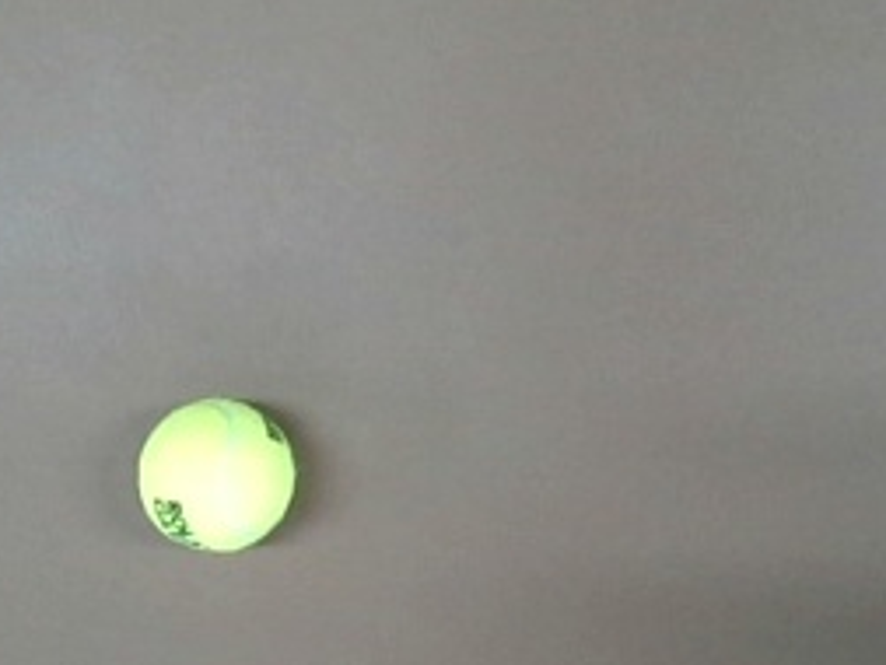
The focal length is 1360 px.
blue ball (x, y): No blue ball in this image.
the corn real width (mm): No corn visible.
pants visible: False.
